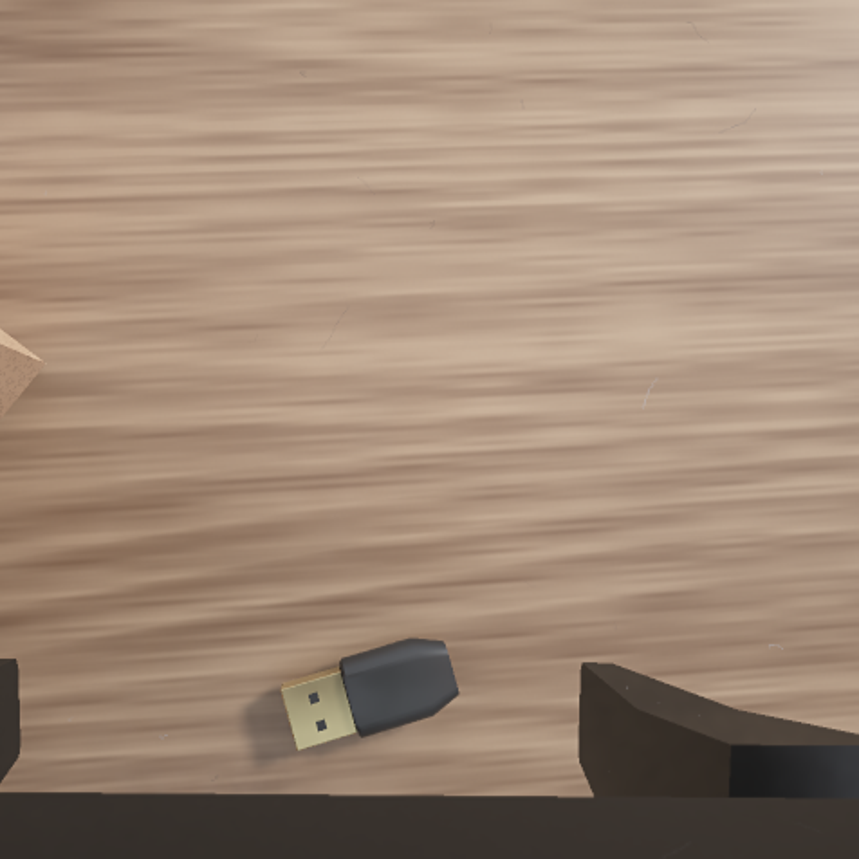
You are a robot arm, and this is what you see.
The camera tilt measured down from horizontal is 80°.
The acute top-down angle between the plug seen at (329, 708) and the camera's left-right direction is 16°.
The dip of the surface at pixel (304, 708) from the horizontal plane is 0°.
